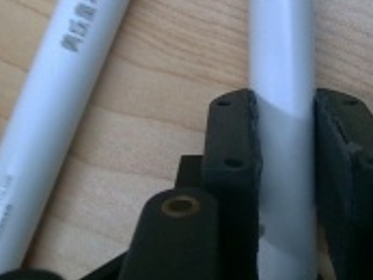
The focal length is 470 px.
Q1. depth from camera for the magenta-capped white marker at (61,61)
Answer in inches. Round it. Number only.
A1. 4

Q2. Measured from the camera, is point (117,42) farther than the black-capped white marker at (279,52)? True or false?
A2. True

Q3. Need depth of point (85,265) from the camera. Answer in inches. Round it. Number only.
A3. 5

